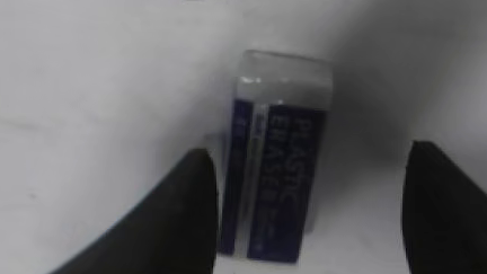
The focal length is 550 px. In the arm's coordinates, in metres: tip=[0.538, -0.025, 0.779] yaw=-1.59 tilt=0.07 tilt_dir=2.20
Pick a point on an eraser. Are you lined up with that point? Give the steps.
Eraser: pixel (274, 169)
Going straight down, the gripper lands at: (311, 185)
Error right in the image ≈ -0.008 m
Error up in the image ≈ 0.004 m
Image right, in the arm's axes = (cos(yaw), sin(yaw)) = (cos(-1.59), sin(-1.59)) = (-0.019, -1.000)
Image up, in the arm's axes = (-sin(yaw), cos(yaw)) = (1.000, -0.019)
Move = error right × image right + error up × image up = -0.008 × (-0.019, -1.000) + 0.004 × (1.000, -0.019) = (0.004, 0.008) m
Target = tip + move = (0.538, -0.025) + (0.004, 0.008) = (0.542, -0.017) m
Distance to move = √(0.004² + 0.008²) = 0.009 m
Lined up (within 0.02 m)? 0.009 < 0.02, so yes
